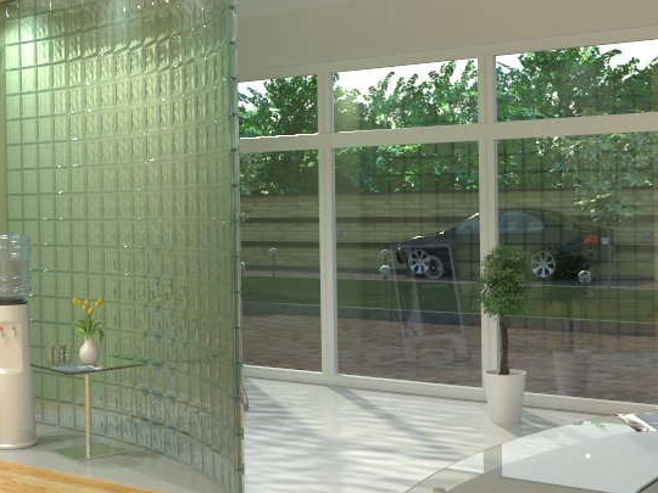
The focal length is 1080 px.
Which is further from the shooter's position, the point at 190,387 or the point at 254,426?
the point at 254,426

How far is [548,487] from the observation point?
6.99 ft

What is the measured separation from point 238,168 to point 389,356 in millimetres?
4105

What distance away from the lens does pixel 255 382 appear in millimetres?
10262

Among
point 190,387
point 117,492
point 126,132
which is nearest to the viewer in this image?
point 117,492

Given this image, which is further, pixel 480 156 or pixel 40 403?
pixel 480 156

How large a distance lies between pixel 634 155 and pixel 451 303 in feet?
6.57

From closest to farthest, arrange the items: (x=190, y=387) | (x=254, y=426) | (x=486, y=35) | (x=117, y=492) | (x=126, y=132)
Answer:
(x=117, y=492) → (x=190, y=387) → (x=126, y=132) → (x=254, y=426) → (x=486, y=35)

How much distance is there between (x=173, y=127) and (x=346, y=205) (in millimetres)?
3131

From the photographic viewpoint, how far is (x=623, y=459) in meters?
2.35

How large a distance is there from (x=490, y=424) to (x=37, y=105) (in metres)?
4.26

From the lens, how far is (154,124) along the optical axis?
7.29 meters

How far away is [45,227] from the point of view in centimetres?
831

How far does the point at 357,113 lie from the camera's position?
9.81 metres

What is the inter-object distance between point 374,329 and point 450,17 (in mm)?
2837

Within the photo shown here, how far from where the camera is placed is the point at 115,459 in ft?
23.7

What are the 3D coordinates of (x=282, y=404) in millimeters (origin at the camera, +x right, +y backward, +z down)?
(-398, -9137, 1332)

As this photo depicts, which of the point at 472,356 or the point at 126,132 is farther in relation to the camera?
the point at 472,356

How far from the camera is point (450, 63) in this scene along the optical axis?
9.26 m

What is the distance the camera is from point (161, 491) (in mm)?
6419

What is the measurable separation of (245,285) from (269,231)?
0.61 m

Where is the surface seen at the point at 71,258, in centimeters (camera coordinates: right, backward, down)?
(-195, -810, 9)

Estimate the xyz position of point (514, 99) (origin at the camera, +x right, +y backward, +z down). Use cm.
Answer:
(153, -895, -122)
